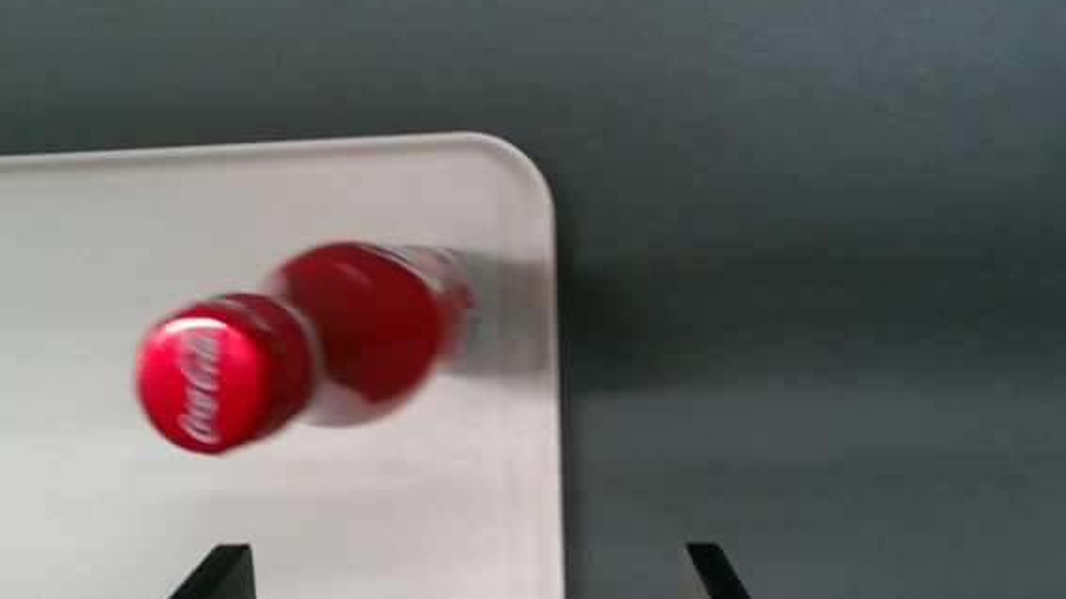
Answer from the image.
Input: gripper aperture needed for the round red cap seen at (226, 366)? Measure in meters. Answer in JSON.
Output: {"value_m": 0.032}
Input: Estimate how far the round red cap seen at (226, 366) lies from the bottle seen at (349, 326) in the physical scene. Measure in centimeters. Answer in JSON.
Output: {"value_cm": 4.3}
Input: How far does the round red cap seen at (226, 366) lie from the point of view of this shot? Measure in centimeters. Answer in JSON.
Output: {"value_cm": 12.5}
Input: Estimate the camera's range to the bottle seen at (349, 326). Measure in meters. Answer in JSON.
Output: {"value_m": 0.166}
